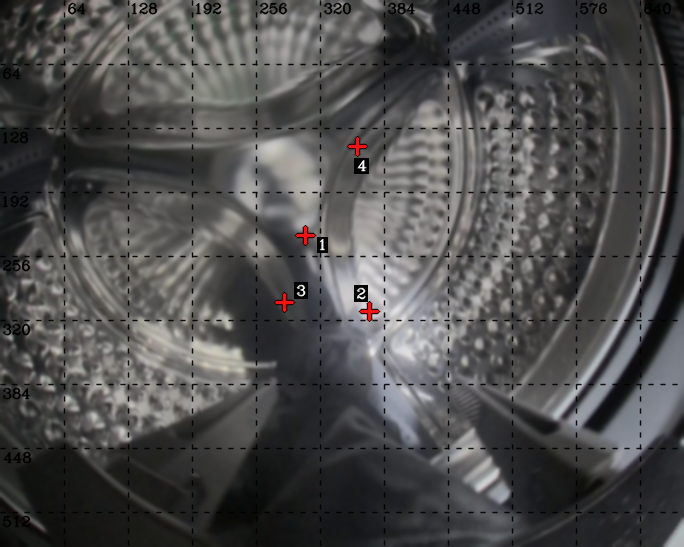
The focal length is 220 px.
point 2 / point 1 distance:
13.9 centimeters
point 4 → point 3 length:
18.0 centimeters
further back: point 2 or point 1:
Point 2
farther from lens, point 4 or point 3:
Point 3
